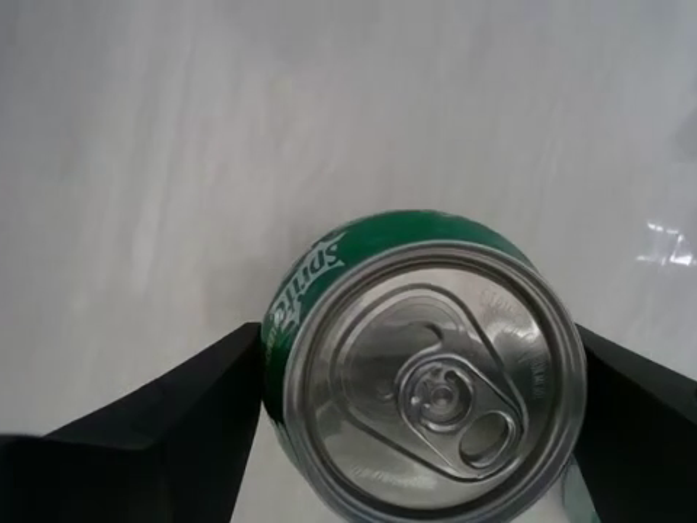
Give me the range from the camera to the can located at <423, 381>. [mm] 87
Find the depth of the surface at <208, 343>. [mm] 217
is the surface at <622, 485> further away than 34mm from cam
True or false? true
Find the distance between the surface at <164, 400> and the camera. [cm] 6.8
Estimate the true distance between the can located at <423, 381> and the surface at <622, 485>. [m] 0.036
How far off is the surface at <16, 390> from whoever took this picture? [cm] 20.7
